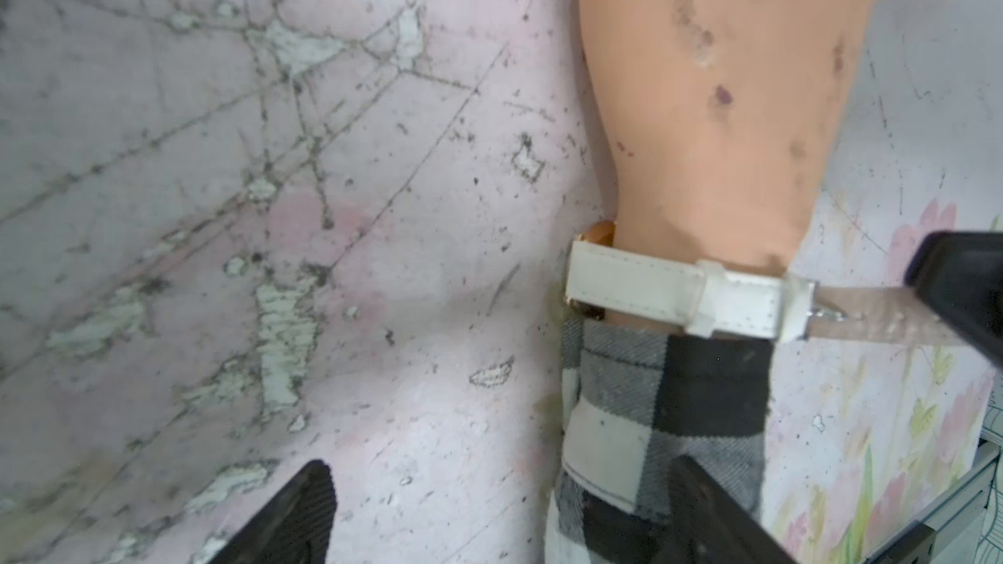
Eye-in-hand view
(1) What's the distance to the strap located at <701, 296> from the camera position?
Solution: Roughly 4.0 inches.
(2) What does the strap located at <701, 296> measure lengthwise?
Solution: Around 2.5 inches, longest side.
